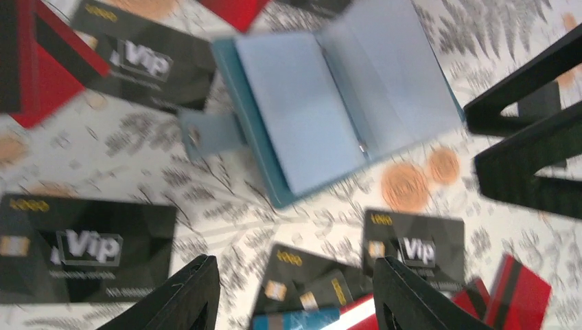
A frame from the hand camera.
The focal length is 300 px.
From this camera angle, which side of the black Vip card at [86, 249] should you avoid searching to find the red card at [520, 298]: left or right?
left
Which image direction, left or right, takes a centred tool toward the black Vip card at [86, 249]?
left
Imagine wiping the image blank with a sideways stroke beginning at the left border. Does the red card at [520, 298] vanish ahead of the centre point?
no
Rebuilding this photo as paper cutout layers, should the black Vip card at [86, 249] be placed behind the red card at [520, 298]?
no
